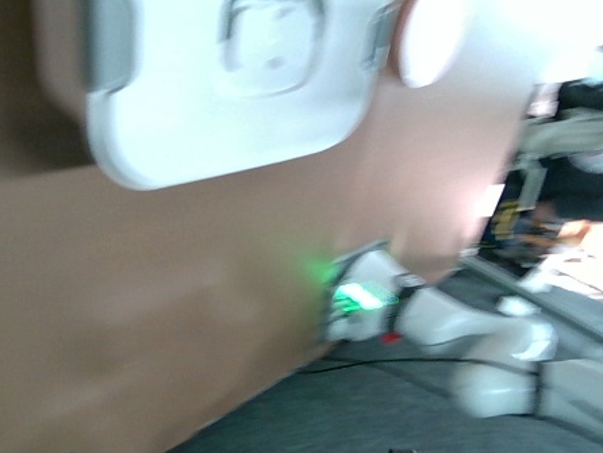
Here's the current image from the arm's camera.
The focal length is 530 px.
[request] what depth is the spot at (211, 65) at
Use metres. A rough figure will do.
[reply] 0.42 m
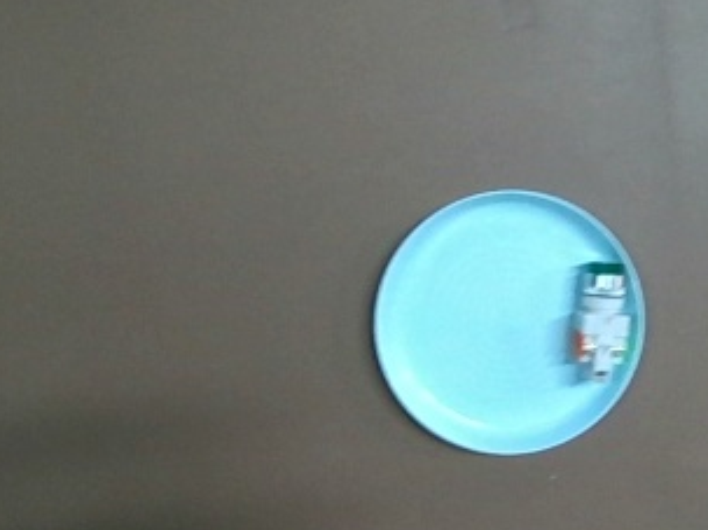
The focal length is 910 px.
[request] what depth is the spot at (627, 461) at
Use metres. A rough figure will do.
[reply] 0.59 m
